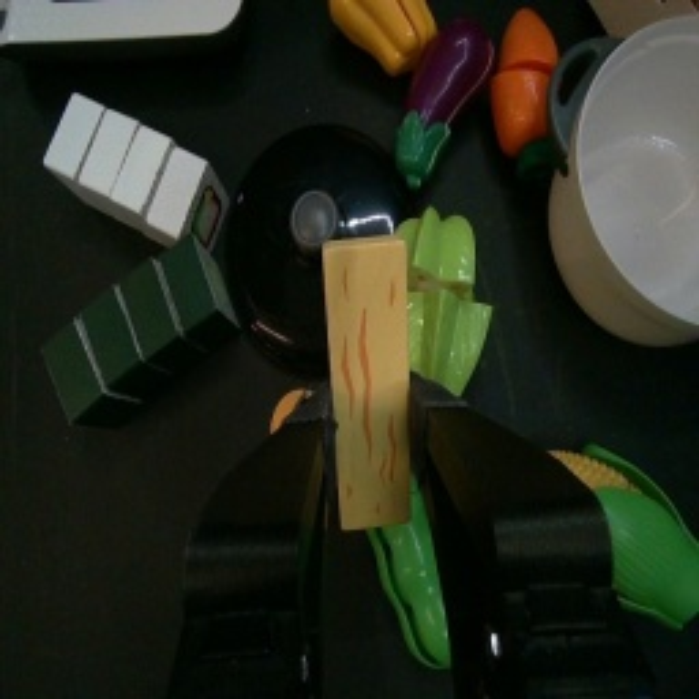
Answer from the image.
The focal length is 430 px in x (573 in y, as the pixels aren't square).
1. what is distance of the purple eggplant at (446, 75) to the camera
Estimated at 0.23 m.
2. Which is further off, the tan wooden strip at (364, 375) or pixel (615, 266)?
I'd go with pixel (615, 266).
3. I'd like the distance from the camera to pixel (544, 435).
That's 0.23 m.
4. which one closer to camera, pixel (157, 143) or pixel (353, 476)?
Pretty sure it's pixel (353, 476).
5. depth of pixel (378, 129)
0.27 m or so.
